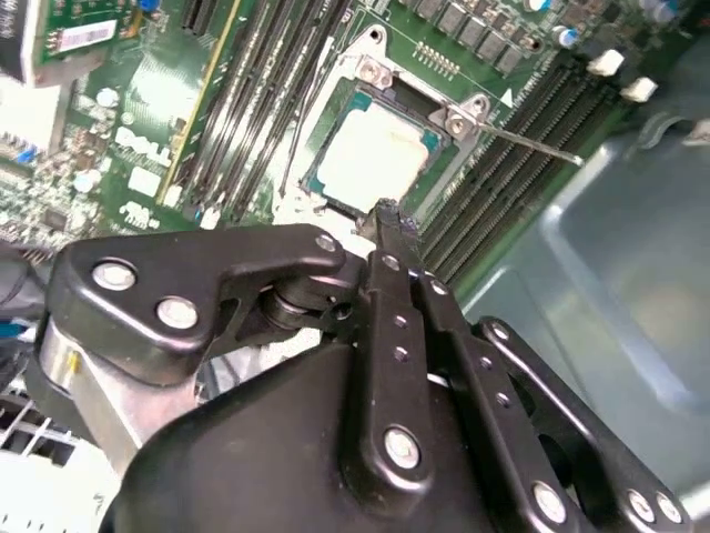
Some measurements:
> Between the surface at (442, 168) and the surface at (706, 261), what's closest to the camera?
Between the surface at (442, 168) and the surface at (706, 261), the one more in the foreground is the surface at (706, 261).
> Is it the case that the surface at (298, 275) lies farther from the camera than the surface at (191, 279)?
Yes
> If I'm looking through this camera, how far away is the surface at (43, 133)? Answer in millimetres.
From where the picture was taken, the surface at (43, 133) is about 200 millimetres away.
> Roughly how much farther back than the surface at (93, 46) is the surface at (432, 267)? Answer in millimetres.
Relative to the camera, the surface at (432, 267) is deeper than the surface at (93, 46) by 94 millimetres.
